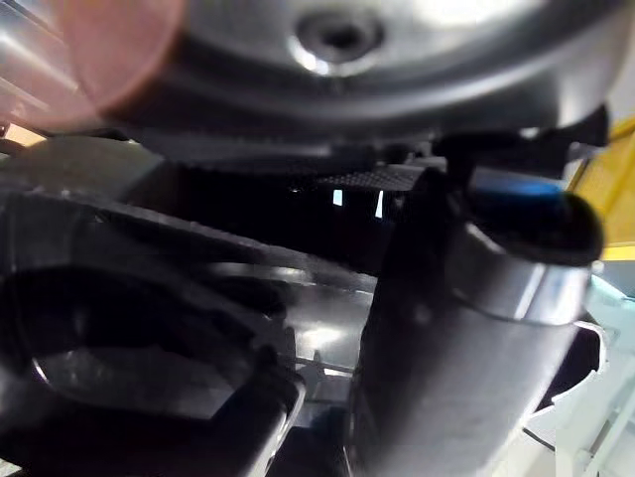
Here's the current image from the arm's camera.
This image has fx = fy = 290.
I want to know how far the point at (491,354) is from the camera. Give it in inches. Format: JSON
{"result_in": 2}
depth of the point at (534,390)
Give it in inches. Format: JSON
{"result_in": 2}
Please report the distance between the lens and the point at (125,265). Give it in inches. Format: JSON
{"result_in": 5}
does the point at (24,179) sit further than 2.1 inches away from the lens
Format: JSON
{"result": true}
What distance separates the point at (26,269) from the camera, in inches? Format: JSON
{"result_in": 5}
